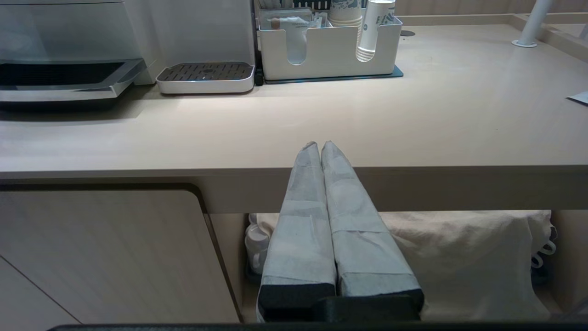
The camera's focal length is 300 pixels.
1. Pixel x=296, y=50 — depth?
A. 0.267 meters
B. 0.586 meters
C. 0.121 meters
B
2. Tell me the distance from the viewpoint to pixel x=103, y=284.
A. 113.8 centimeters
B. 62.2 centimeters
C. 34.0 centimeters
B
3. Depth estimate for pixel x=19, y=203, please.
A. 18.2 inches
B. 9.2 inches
A
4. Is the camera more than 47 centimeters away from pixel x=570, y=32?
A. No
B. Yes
B
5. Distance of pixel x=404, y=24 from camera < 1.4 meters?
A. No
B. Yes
B
